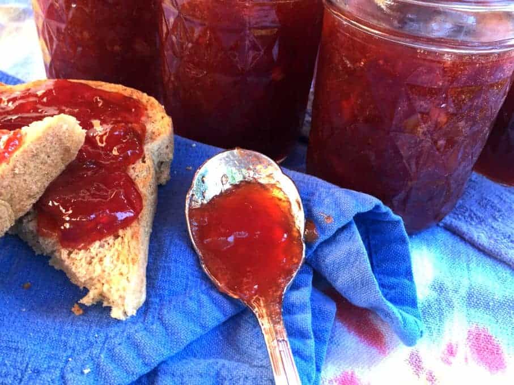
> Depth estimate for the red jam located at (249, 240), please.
0.264m
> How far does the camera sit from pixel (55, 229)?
0.259m
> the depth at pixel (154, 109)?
0.305m
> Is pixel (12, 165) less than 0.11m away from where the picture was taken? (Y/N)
N
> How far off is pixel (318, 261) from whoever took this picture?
0.271m
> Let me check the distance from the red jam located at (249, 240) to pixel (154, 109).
0.074m
